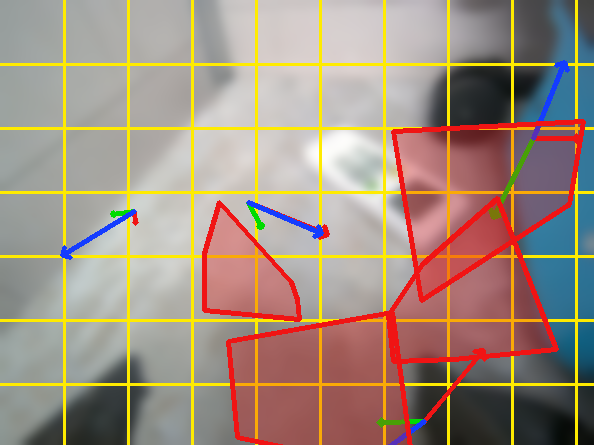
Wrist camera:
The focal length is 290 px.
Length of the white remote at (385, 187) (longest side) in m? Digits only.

0.134

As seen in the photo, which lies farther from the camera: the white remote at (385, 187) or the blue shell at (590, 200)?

white remote

